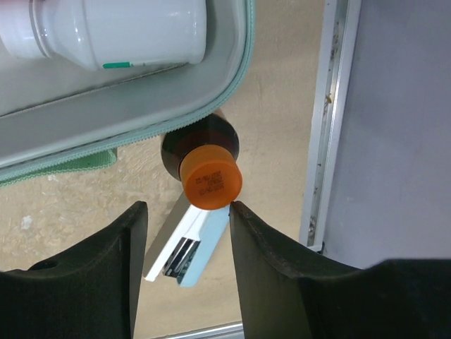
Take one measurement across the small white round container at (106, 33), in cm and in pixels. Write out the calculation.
Real span: about 9.8 cm
Opposite edges: (1, 35), (205, 35)
Span in the image = 205 - 1 = 204 px
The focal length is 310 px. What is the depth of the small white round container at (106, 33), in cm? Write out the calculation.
Distance from the camera = focal length * real span / span in the image = 310 * 9.8 / 204 = 14.9 cm
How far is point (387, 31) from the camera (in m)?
0.222
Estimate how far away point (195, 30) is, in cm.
14.9
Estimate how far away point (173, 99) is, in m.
0.147
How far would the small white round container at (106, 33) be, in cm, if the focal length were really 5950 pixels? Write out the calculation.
Distance from the camera = focal length * real span / span in the image = 5950 * 9.8 / 204 = 285.8 cm
